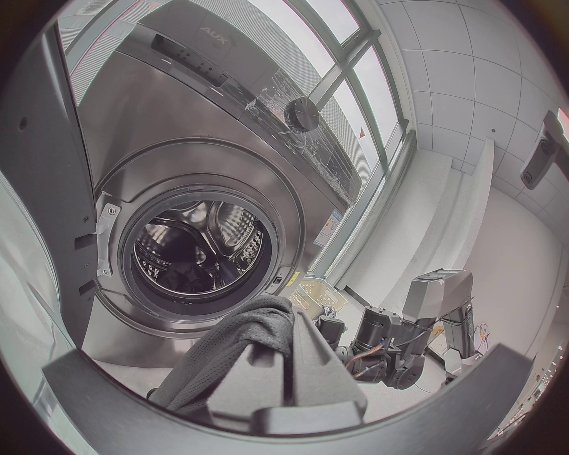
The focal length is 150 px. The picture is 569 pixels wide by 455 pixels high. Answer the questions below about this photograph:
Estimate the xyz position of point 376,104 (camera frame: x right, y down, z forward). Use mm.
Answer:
(1050, -1406, 1300)

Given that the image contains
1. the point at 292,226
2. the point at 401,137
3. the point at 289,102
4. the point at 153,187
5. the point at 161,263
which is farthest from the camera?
the point at 401,137

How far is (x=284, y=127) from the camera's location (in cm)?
21.7

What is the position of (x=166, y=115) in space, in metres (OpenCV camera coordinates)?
(-0.143, -0.135, 0.131)

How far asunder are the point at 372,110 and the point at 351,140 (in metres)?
0.545

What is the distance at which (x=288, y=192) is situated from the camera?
296mm

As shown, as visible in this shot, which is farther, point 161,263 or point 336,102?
point 336,102

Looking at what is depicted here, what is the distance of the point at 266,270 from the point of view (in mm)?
365

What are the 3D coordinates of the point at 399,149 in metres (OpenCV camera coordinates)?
(1.754, -1.190, 1.861)

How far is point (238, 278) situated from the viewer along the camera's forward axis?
42.4cm

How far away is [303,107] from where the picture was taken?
0.680 feet

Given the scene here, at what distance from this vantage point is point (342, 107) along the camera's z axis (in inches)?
43.97

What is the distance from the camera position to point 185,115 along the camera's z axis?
14.4 centimetres

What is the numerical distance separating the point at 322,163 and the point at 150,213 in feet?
1.010

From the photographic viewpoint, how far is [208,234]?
0.535 m

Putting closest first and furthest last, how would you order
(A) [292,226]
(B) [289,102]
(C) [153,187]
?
(C) [153,187]
(B) [289,102]
(A) [292,226]

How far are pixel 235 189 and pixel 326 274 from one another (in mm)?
2176

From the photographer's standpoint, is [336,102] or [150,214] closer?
[150,214]

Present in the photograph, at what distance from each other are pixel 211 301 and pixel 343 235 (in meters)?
1.919

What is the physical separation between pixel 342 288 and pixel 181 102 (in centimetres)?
245.9

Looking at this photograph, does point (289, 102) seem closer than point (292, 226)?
Yes

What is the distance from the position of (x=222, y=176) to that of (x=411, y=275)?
100.29 inches

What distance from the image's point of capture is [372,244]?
2060 mm
